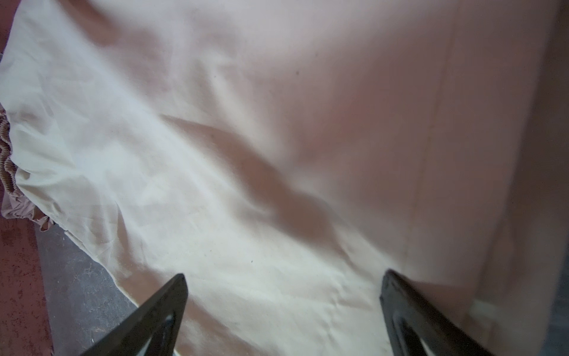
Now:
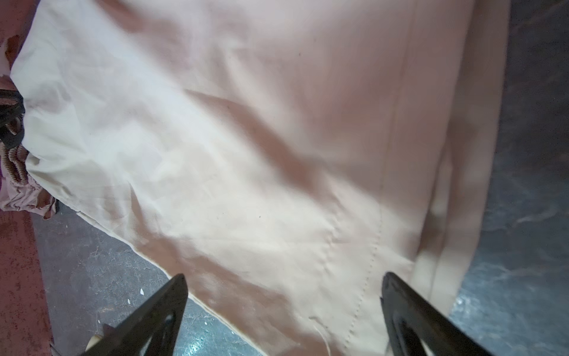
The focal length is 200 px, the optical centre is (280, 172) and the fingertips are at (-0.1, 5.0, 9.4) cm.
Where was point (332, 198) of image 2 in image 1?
[339, 253]
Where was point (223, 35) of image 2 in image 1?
[207, 49]
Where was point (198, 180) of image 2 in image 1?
[184, 210]
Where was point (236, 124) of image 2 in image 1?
[221, 157]
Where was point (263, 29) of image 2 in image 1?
[253, 41]
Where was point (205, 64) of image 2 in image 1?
[185, 84]
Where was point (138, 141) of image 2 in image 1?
[123, 162]
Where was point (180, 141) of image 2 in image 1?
[164, 164]
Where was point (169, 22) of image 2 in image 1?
[149, 34]
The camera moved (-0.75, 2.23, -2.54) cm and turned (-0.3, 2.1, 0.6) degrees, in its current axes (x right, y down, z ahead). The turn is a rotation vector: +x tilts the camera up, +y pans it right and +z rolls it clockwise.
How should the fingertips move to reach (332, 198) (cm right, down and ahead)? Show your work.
Same point in image 1: (339, 253)
Lens distortion: small
With the camera's turn undone = (339, 253) rotated by (0.3, -2.1, -0.6) degrees = (332, 250)
Shift in y = 250 − 198 = 52 px
Pixels from centre = 250 − 172 = 78 px
Depth = (focal length × move down − pixels from centre × move ahead) ÷ shift = (200 × 2.23 − 78 × (-2.54)) ÷ 52 = (446 − (-198.12)) ÷ 52 = 644.12 ÷ 52 = 12.4 cm
Right of the camera = (x − centre x) × depth ÷ focal length = (332 − 280) × 12.4 ÷ 200 = 3.2 cm
Down from the camera = (y − centre y) × depth ÷ focal length = (198 − 172) × 12.4 ÷ 200 = 1.6 cm
From the fingertips = (right, down, depth) − fingertips = (3.2, 1.6, 12.4) − (-0.1, 5.0, 9.4) = (3.3, -3.4, 3.0) cm
Would closing now pinch that exact spot? no
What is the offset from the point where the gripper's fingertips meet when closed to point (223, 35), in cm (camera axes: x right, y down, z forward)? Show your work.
Same point in image 1: (207, 49)
Lens distortion: small
With the camera's turn undone = (207, 49) rotated by (0.3, -2.1, -0.6) degrees = (197, 47)
Shift in x = 197 − 223 = -26 px
Pixels from centre = 197 − 280 = -83 px
Depth = (focal length × move right − pixels from centre × move ahead) ÷ shift = (200 × (-0.75) − (-83) × (-2.54)) ÷ (-26) = (-150 − 210.82) ÷ (-26) = -360.82 ÷ (-26) = 13.9 cm
Right of the camera ≈ -4.0 cm
Down from the camera ≈ -8.9 cm
From the fingertips = (right, down, depth) − fingertips = (-4.0, -8.9, 13.9) − (-0.1, 5.0, 9.4) = (-3.9, -13.9, 4.5) cm
Would closing now pinch that exact spot? no
